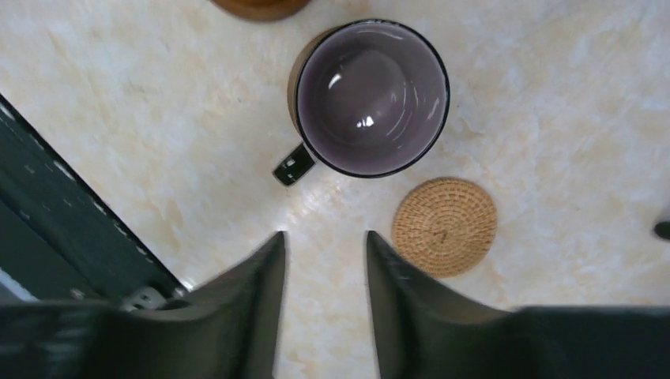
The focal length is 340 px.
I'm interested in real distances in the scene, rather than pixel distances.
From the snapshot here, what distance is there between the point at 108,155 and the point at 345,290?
249mm

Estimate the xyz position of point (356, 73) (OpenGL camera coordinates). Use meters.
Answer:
(0.017, 0.094, -0.271)

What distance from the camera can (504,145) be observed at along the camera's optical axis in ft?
0.990

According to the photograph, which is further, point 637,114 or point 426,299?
point 637,114

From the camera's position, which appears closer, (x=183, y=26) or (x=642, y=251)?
(x=183, y=26)

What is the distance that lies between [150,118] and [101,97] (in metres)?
0.042

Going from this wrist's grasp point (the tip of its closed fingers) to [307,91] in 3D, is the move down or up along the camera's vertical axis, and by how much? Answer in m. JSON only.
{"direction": "up", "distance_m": 0.080}

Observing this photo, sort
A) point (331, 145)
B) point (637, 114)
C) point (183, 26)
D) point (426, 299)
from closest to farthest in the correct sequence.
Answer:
point (426, 299)
point (331, 145)
point (183, 26)
point (637, 114)

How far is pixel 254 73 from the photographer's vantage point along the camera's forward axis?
0.279 meters

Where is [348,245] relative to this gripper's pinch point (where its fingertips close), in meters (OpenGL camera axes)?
(0.017, -0.030, -0.176)

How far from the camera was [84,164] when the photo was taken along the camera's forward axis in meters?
0.296

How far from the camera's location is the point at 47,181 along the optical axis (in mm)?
297

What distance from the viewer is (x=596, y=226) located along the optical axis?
1.072ft

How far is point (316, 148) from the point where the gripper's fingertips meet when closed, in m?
0.070

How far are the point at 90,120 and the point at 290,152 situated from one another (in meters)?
0.171

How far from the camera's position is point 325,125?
27.9cm

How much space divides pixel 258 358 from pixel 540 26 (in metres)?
0.319

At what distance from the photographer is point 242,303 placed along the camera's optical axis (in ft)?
0.247

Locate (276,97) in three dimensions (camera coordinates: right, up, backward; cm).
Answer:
(-4.9, 7.9, -28.5)

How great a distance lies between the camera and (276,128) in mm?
292

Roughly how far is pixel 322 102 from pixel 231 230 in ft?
0.477

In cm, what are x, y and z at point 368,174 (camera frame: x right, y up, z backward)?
(2.0, 1.0, -20.9)

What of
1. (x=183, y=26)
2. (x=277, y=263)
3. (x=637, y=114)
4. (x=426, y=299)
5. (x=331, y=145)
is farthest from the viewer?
(x=637, y=114)

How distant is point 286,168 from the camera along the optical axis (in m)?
0.296

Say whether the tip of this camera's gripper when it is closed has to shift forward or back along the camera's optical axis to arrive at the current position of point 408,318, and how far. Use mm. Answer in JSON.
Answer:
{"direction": "back", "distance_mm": 82}

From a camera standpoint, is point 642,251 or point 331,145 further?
point 642,251

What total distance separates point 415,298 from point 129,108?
0.972 ft
